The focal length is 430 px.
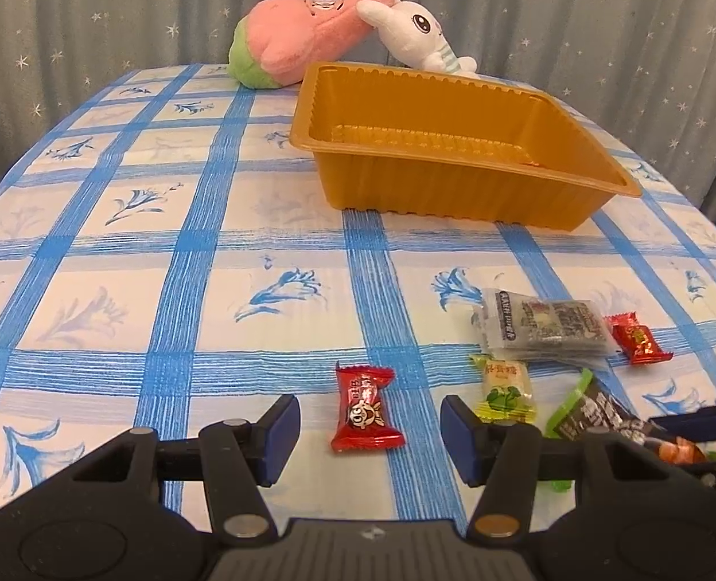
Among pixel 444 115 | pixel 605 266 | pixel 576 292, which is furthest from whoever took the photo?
pixel 444 115

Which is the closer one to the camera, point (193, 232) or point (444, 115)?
point (193, 232)

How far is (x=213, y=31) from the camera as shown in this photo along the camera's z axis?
645 mm

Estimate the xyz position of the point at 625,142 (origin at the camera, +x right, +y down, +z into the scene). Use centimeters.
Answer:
(73.8, -41.6, 97.0)

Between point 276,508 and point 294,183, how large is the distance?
10.02 inches

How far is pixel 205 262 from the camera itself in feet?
0.84

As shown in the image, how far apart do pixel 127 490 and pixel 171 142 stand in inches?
15.40

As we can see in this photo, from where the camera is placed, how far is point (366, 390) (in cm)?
17.8

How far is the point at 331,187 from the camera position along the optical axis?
0.29 meters

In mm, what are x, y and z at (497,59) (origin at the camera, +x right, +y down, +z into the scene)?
(288, -485, 769)

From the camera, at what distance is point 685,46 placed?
725 millimetres

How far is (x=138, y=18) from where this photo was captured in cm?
58.8

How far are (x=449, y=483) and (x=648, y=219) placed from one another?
0.38 meters

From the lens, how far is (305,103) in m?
0.30

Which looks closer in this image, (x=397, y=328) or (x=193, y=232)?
(x=397, y=328)

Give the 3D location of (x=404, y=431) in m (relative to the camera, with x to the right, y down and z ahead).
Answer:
(0.021, 0.064, 0.186)

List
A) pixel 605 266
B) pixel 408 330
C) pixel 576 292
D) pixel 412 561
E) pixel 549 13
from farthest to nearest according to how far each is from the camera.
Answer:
pixel 549 13 > pixel 605 266 > pixel 576 292 > pixel 408 330 > pixel 412 561

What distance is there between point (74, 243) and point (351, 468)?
246mm

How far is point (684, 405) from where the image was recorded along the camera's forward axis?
0.20 meters

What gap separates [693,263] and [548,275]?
198mm

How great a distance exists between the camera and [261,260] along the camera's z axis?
263 mm

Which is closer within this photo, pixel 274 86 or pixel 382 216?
pixel 382 216

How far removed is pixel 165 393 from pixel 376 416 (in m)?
0.10
